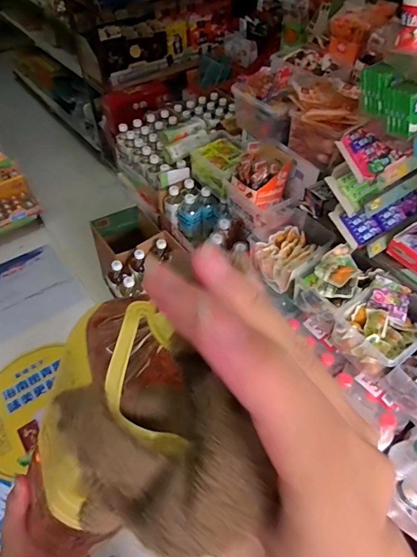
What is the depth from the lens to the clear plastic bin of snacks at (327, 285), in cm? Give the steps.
Opposite edges: (305, 321), (361, 272)
Actual span parallel to the image plane ≈ 18.9 cm
Span in the image = √((361 − 305)² + (321 − 272)²) = 74 px
Focal length ≈ 370 px
Distance = focal length × actual span / span in the image = 370 × 18.9 / 74 = 94.5 cm
